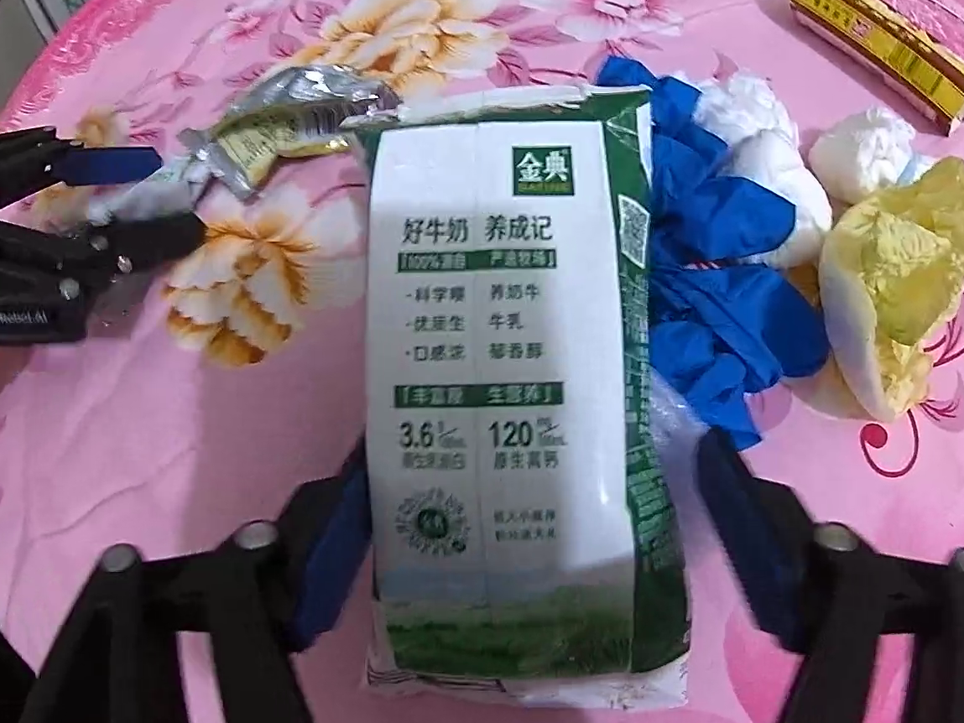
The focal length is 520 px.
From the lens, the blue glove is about 154 mm away.
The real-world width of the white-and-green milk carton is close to 56 mm.
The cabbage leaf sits 116 mm from the camera.
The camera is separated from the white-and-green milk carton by 98 mm.
